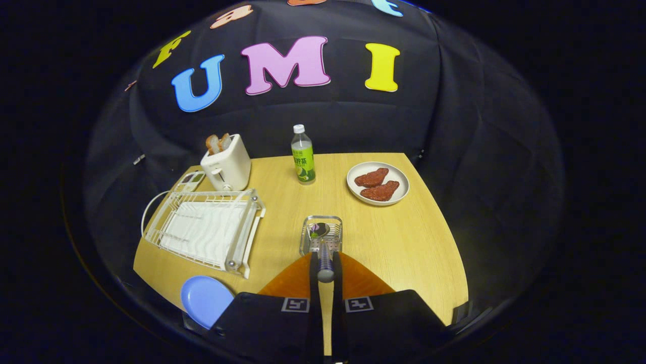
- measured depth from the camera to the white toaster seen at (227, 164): 0.441 metres
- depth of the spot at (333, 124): 0.679 metres
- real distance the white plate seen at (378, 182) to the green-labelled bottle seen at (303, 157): 0.246 metres
